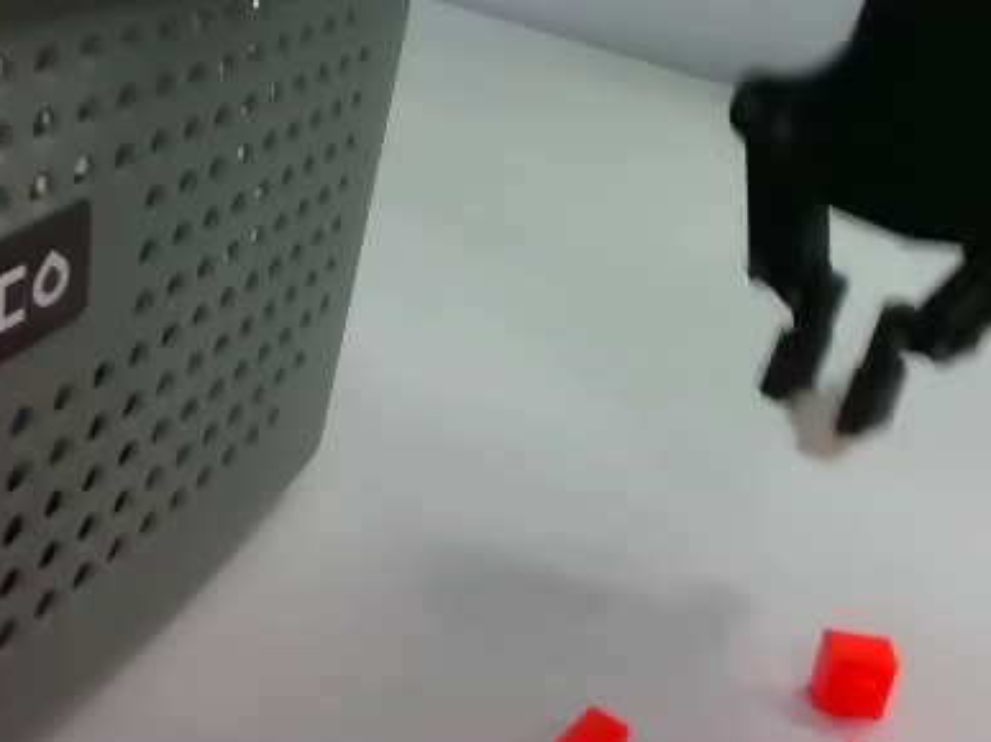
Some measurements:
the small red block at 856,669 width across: 17 mm.
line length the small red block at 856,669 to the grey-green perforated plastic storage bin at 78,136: 211 mm.
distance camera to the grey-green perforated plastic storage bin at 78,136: 242 mm.
